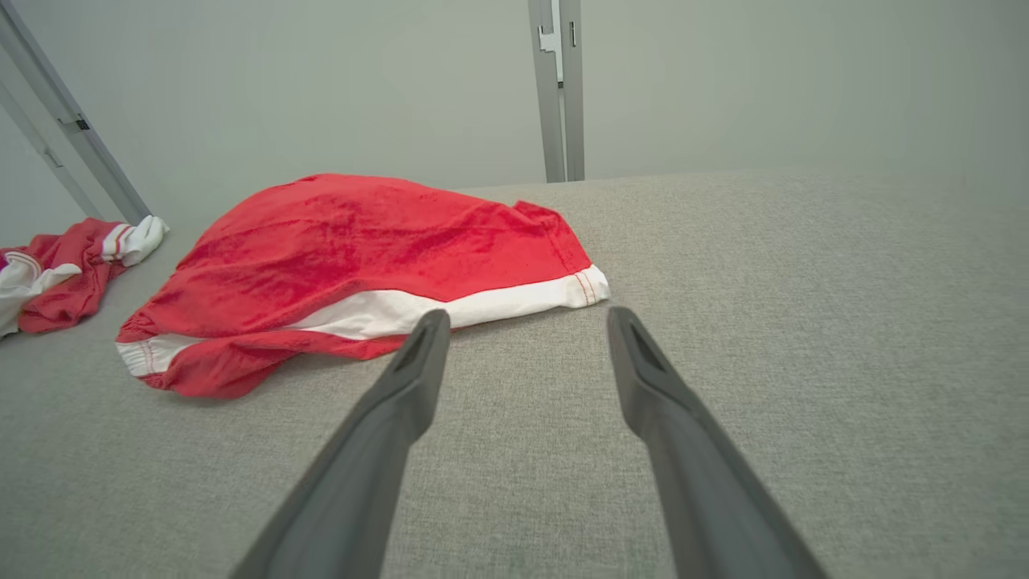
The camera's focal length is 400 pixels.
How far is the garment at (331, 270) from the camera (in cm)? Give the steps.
Real span ≈ 29.6 cm
Edge pixels: (123, 325), (555, 213)
Apparent span = √((555 - 123)² + (325 - 213)²) = 446 px
Distance = focal length × real span / apparent span = 400 × 29.6 / 446 = 26.5 cm
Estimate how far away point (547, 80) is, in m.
0.671
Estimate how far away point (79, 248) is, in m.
0.392
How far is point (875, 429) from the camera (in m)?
0.181
